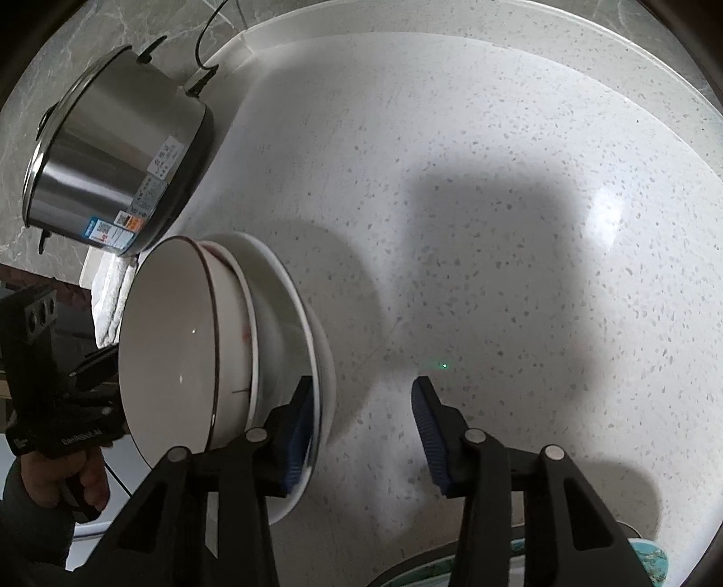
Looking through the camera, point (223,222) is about 7.5 inches away.
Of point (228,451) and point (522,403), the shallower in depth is point (228,451).
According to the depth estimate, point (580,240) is 3.8 inches from the camera.
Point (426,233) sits 5.0 inches from the camera.
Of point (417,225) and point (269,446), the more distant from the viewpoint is point (417,225).
